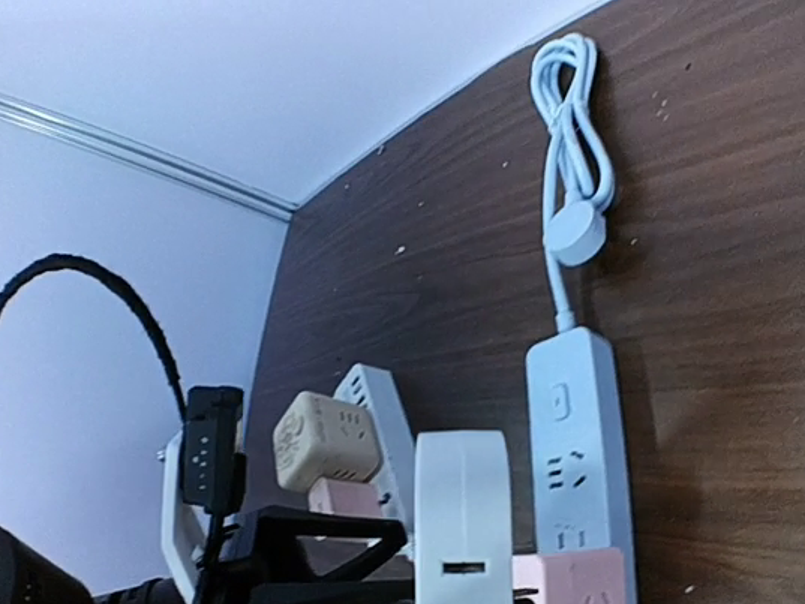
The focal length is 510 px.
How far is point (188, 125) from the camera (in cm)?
61.4
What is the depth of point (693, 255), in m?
0.250
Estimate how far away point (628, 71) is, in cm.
31.2
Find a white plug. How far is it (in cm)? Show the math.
Pixel: (324, 436)
Endpoints: (315, 394), (331, 478)
Apparent size = sqrt((331 - 315)^2 + (478 - 394)^2) = 86 px
Real size ≈ 6.0 cm
Distance from the camera = focal length * real size / apparent size = 510 * 6.0 / 86 = 35.6 cm
